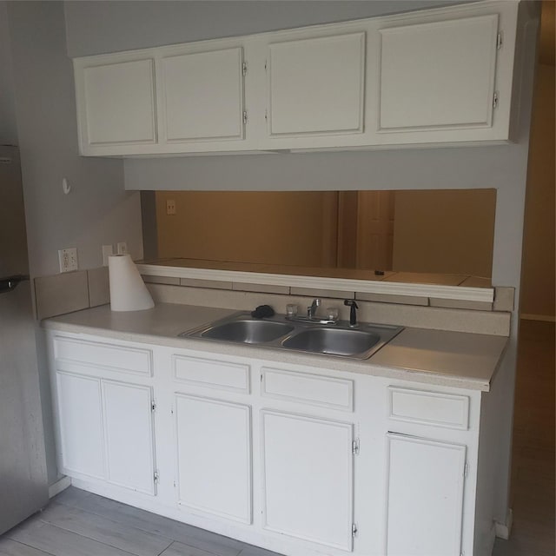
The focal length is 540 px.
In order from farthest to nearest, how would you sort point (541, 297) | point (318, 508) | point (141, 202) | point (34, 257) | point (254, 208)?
point (541, 297) > point (254, 208) > point (141, 202) > point (34, 257) > point (318, 508)

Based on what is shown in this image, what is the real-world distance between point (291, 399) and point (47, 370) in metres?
1.26

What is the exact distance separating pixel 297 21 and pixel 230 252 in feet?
8.14

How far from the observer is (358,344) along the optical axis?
234 centimetres

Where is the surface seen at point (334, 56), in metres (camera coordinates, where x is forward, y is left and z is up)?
(2.01, -0.21, 0.82)

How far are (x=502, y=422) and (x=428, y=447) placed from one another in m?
0.61

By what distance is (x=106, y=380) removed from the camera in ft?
7.85

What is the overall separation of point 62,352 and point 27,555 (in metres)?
0.84

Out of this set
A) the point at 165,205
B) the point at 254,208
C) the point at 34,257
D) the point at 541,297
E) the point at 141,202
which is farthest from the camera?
the point at 541,297

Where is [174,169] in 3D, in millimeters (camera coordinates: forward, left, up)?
(2727, 524, 546)

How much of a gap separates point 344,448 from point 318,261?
4.19 metres

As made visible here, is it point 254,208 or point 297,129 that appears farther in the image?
point 254,208

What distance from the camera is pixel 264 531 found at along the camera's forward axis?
2148 mm

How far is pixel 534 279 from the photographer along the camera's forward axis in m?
5.88

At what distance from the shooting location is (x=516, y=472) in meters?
2.87

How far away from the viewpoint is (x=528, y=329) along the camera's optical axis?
18.4 ft

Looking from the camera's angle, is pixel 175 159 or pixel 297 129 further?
pixel 175 159

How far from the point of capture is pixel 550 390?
3975 mm

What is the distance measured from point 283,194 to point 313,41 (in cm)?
332

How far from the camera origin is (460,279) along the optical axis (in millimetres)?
2391

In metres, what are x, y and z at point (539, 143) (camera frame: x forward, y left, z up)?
(5.62, -2.72, 1.40)

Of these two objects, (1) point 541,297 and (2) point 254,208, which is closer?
(2) point 254,208

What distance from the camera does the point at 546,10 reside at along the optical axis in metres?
3.74
